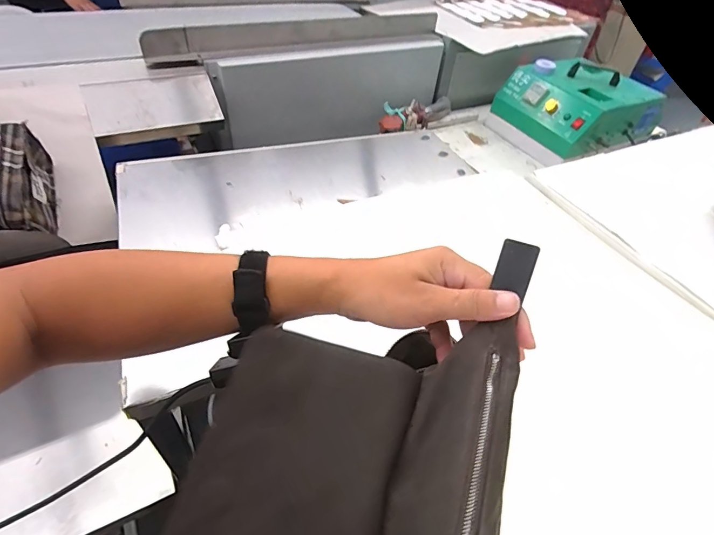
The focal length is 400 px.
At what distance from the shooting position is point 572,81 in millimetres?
1143

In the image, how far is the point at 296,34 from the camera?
1.041 m

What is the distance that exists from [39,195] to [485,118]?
3.897 ft

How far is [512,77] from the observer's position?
116.1 cm

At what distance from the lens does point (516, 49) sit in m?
1.207

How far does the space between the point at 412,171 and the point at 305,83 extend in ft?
1.444

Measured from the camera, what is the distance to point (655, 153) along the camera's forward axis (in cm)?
91.6

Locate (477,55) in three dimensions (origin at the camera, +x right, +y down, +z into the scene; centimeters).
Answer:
(36.1, -63.7, 119.7)

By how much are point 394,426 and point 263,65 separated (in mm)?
987

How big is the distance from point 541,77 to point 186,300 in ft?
3.955

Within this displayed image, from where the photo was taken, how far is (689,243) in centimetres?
69.4

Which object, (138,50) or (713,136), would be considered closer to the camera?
(138,50)

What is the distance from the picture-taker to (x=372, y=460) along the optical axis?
24.0 cm

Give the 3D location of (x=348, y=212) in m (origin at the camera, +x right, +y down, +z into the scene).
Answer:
(-0.015, -0.097, 0.707)

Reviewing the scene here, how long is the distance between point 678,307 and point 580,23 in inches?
51.02

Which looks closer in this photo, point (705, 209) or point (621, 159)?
point (705, 209)

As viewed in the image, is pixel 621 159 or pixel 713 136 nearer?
pixel 621 159

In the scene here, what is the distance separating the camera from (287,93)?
1.060 metres

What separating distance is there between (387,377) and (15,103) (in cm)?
95.9

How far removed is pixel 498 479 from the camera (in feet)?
0.777

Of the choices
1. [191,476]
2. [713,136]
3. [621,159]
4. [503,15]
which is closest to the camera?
[191,476]

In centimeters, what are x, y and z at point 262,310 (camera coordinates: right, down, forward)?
(-7.1, 3.2, 29.7)

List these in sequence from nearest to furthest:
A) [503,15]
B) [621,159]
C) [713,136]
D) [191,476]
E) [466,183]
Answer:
[191,476], [466,183], [621,159], [713,136], [503,15]
